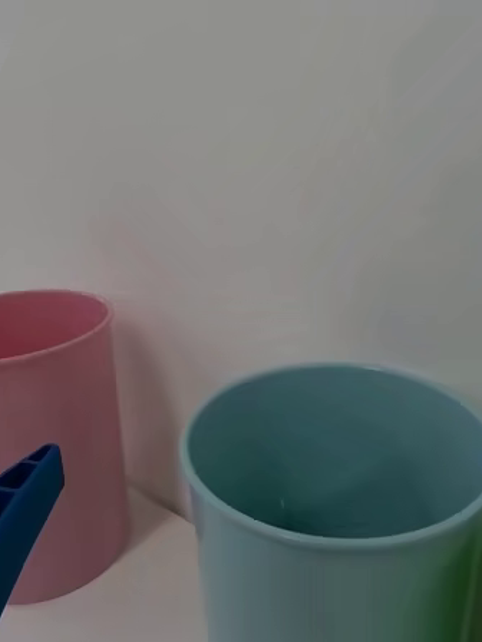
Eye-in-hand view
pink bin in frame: Y
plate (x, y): can't see any plate
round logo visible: N
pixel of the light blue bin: [320, 579]
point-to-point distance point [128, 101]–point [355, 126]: 20.9 cm
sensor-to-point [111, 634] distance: 45.0 cm
